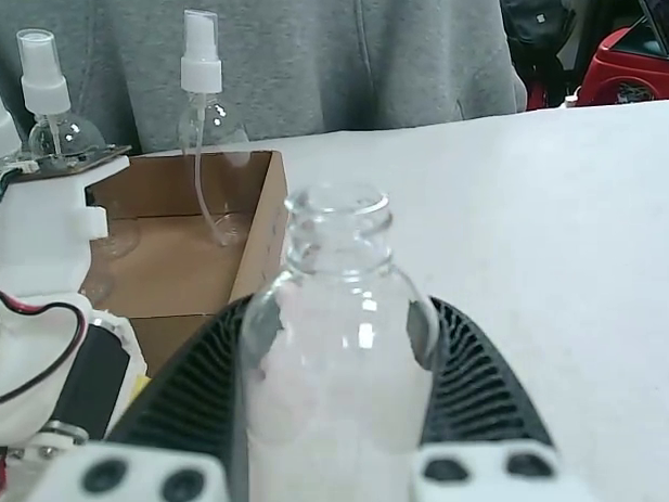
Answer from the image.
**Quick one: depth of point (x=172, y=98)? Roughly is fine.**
17 inches.

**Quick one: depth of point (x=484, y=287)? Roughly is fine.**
12 inches.

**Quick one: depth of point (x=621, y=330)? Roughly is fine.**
11 inches.

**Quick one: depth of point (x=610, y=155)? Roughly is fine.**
16 inches.

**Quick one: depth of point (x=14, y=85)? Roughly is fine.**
18 inches.

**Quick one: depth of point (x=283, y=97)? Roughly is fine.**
17 inches.

